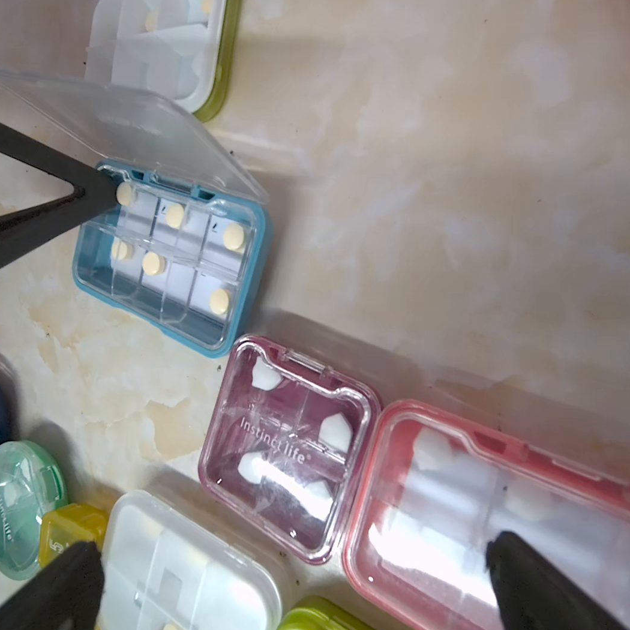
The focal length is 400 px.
Vertical direction of the closed pink pillbox at (605,546) from the yellowish pills in the frame: down
best vertical move in the frame to get closer to the white pillbox at (195,584): down
Centring the blue pillbox at (169,264) horizontally in the photo means moving it to the right.
Sliding the blue pillbox at (169,264) over to the white pillbox at (195,584) would move it in the image in this vertical direction: down.
